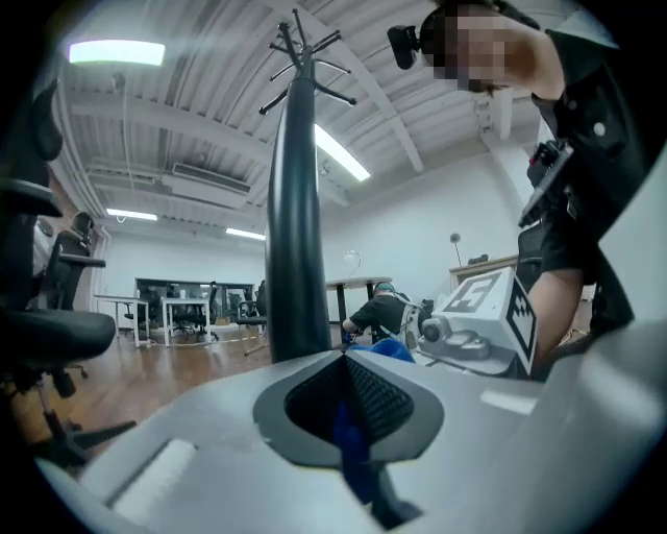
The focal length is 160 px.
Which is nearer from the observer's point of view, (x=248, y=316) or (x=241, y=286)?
(x=248, y=316)

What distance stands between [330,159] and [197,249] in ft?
13.780

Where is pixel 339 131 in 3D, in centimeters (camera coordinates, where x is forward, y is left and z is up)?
(193.1, 0.6, 214.5)

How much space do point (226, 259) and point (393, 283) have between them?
183.58 inches

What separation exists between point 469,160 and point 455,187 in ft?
1.958

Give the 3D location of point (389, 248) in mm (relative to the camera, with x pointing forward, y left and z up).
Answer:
(2894, -937, 460)

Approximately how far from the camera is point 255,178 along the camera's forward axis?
260.6 cm

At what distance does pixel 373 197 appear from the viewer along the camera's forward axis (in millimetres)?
3078

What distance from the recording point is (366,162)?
2.592 metres

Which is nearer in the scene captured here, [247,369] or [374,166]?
[247,369]

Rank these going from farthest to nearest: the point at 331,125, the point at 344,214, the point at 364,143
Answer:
the point at 344,214 > the point at 364,143 > the point at 331,125

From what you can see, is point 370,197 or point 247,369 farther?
point 370,197

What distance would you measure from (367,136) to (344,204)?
1.536 m

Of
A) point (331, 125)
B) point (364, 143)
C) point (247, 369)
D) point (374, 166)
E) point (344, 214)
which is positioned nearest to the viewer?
point (247, 369)

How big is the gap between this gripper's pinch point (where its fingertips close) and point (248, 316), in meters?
4.787

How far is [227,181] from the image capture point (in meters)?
2.214

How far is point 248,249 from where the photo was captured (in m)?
4.732

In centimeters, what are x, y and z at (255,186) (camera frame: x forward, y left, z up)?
(280.0, 172.6, 179.5)

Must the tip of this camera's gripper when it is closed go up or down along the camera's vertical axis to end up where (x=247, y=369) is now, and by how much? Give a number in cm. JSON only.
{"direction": "down", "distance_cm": 82.4}

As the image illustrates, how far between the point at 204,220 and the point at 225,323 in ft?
10.037

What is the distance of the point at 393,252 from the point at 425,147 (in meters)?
2.060

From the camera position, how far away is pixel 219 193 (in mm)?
2348

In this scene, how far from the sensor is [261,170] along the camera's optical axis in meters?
2.431

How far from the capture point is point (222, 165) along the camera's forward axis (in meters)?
2.065

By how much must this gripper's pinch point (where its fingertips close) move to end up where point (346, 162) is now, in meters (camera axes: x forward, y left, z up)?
(1.788, -0.086, 1.568)

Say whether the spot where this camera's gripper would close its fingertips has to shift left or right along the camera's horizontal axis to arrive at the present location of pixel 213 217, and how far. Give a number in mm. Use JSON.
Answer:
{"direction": "left", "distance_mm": 3400}

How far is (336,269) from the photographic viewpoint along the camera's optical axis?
3656mm
